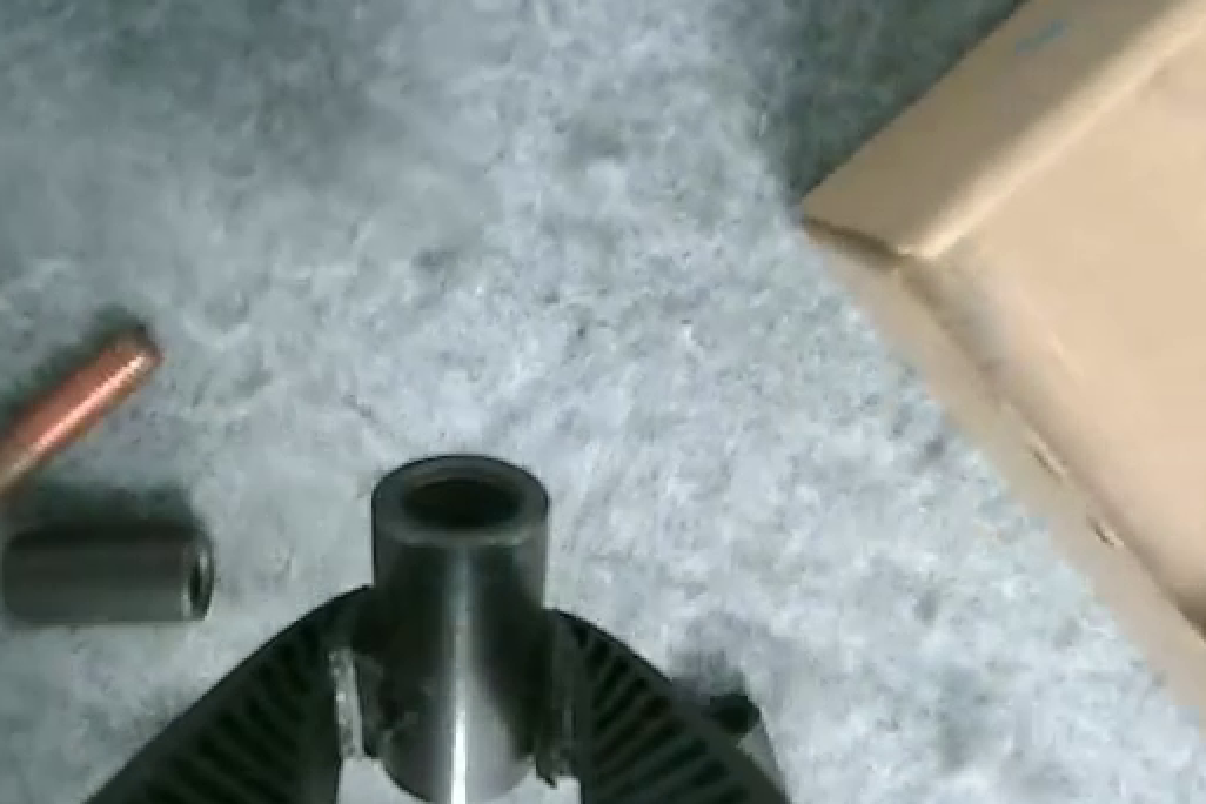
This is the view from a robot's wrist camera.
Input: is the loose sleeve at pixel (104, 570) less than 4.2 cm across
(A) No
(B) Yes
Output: (B) Yes
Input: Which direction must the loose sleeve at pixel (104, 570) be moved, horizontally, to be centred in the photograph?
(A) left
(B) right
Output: (B) right
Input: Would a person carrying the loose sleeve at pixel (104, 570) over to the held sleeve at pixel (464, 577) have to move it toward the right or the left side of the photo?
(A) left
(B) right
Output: (B) right
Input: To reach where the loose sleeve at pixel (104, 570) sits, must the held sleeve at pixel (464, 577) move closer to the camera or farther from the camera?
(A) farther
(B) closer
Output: (A) farther
